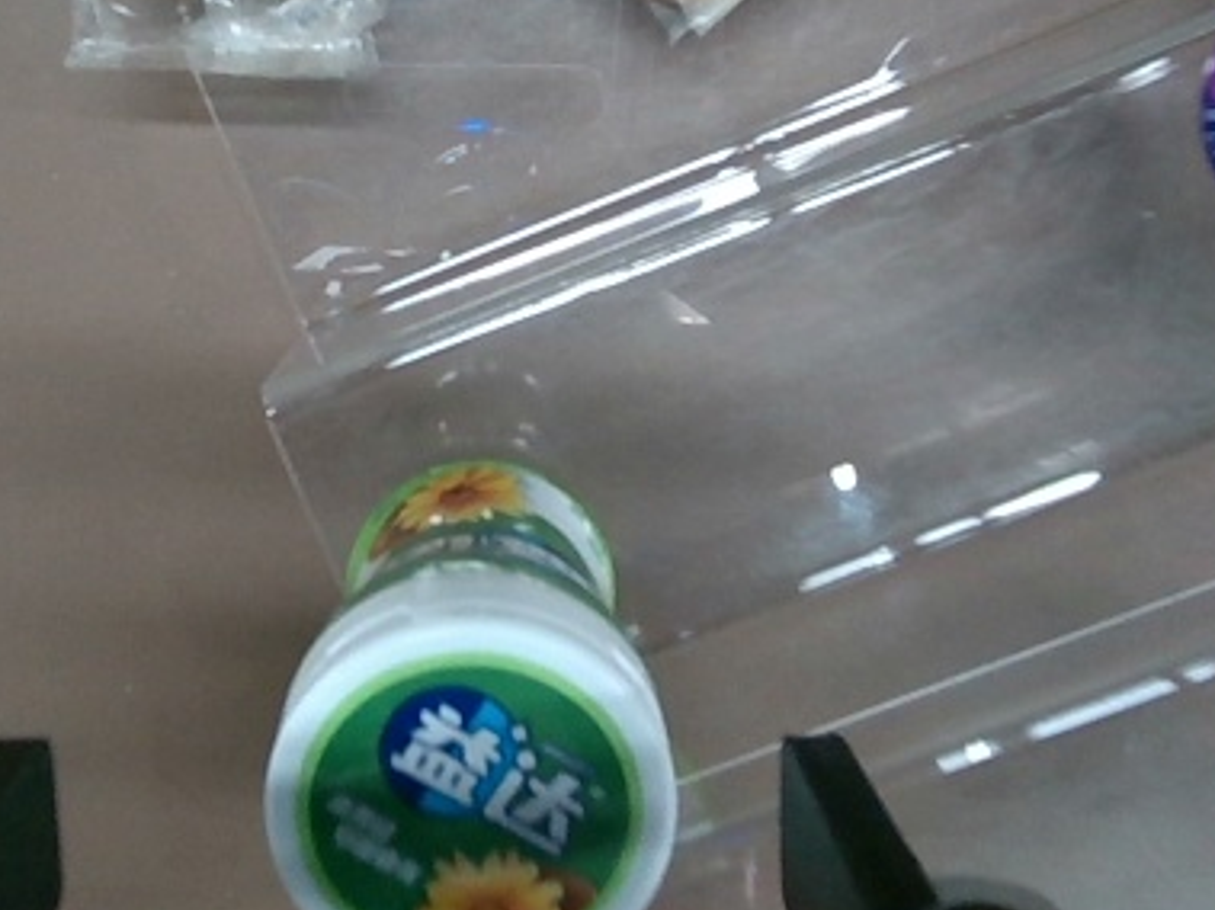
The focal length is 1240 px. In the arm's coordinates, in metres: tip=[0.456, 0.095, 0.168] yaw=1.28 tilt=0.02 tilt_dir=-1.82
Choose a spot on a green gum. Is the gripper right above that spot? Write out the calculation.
Green gum: pixel (472, 786)
Where the gripper would land: (432, 740)
Offset right in the picture ≈ 0.005 m
Offset up in the picture ≈ -0.007 m
Picture right, in the arm's axes = (cos(yaw), sin(yaw)) = (cos(1.28), sin(1.28)) = (0.287, 0.958)
Picture up, in the arm's axes = (-sin(yaw), cos(yaw)) = (-0.958, 0.287)
Move = offset right × picture right + offset up × picture up = 0.005 × (0.287, 0.958) + (-0.007) × (-0.958, 0.287) = (0.008, 0.003) m
Target = tip + move = (0.456, 0.095) + (0.008, 0.003) = (0.464, 0.098) m
Distance to move = √(0.008² + 0.003²) = 0.009 m
Lined up (within 0.02 m)? 0.009 < 0.02, so yes
